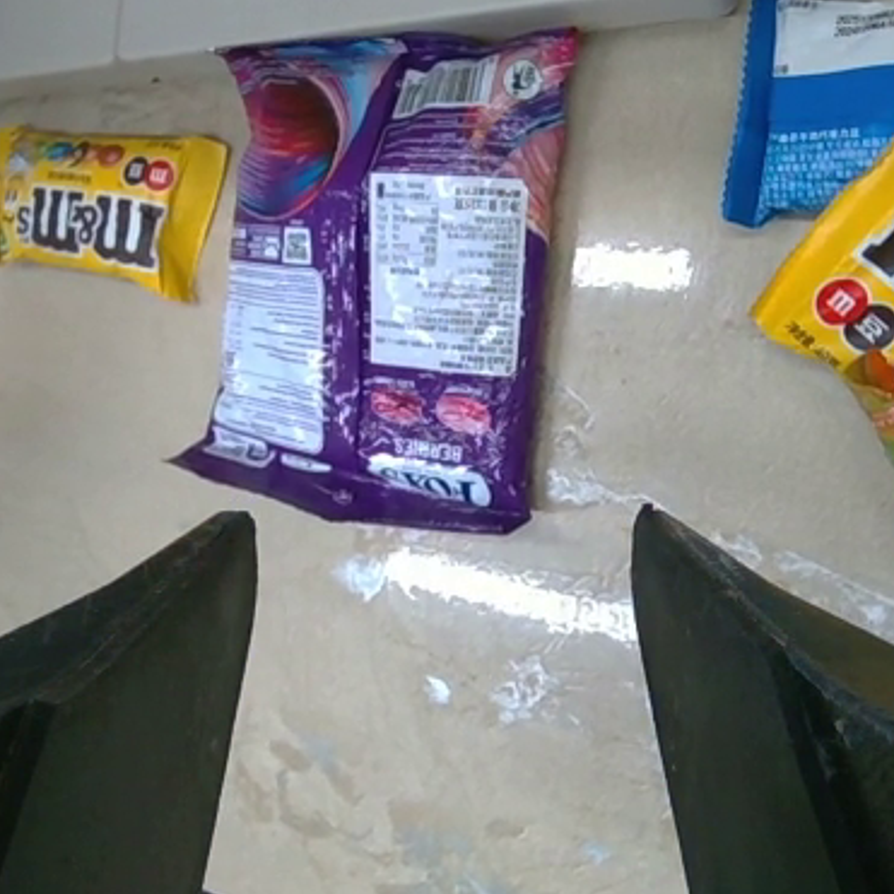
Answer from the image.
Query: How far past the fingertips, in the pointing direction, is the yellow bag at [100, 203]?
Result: 22.0 cm more.
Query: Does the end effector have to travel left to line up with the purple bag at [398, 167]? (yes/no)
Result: yes
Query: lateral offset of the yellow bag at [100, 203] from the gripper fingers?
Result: Best guess: 13.6 cm left.
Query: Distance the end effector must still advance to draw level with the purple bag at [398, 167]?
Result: About 16.2 cm along the axis.
